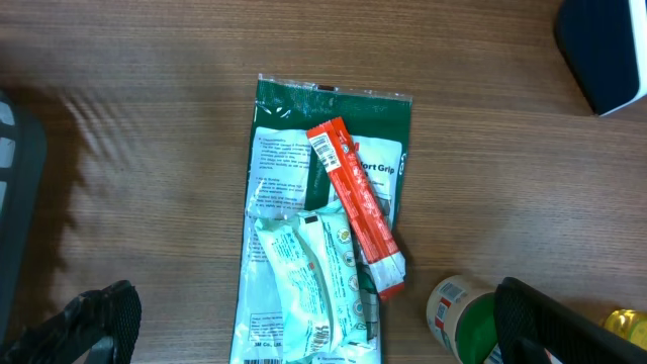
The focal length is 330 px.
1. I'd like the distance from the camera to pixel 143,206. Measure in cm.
28.6 centimetres.
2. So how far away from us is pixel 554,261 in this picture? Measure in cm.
31.2 centimetres.
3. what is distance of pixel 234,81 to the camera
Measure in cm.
29.6 centimetres.
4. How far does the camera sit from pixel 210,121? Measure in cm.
29.3 centimetres.
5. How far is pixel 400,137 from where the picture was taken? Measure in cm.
29.4 centimetres.
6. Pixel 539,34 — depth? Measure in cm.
32.0 centimetres.
